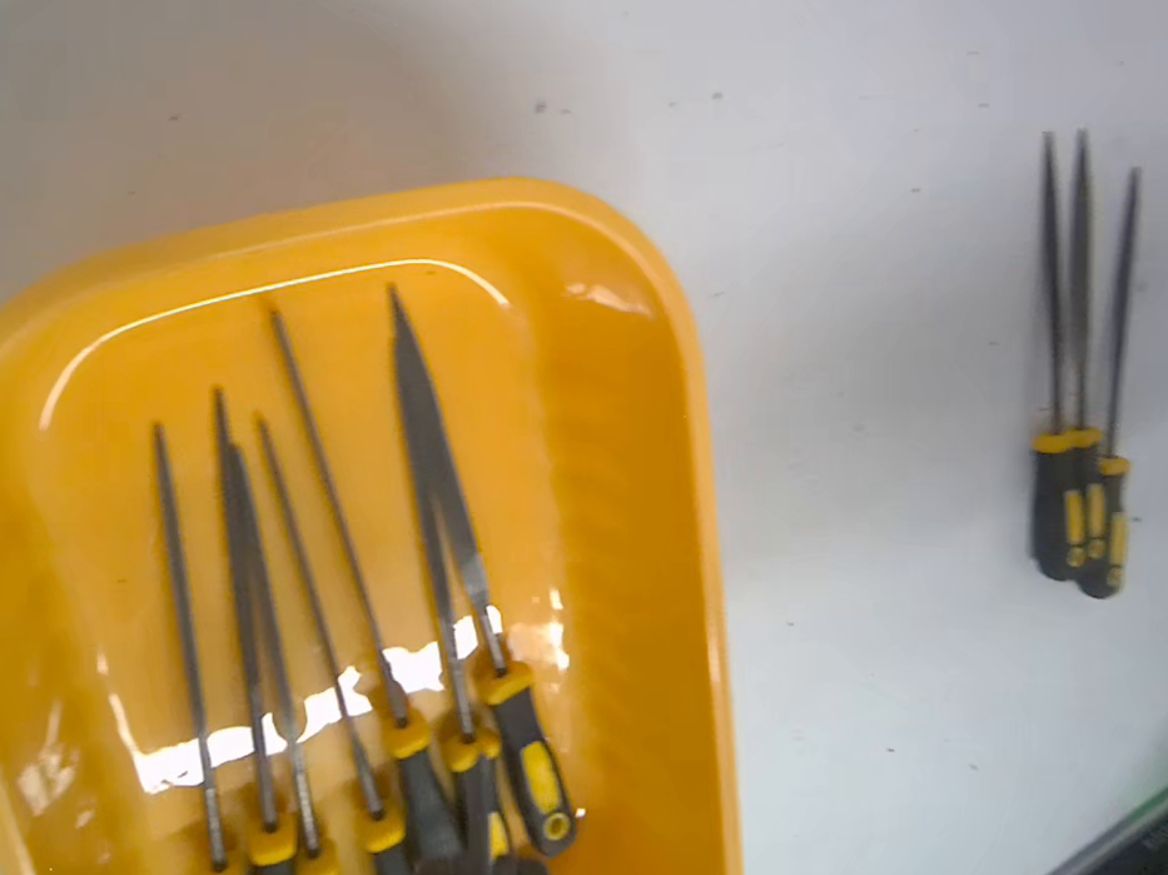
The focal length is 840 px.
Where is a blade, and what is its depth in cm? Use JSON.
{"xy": [421, 408], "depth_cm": 24.0}
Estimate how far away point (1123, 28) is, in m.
0.33
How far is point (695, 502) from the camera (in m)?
0.21
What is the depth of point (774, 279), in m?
0.29
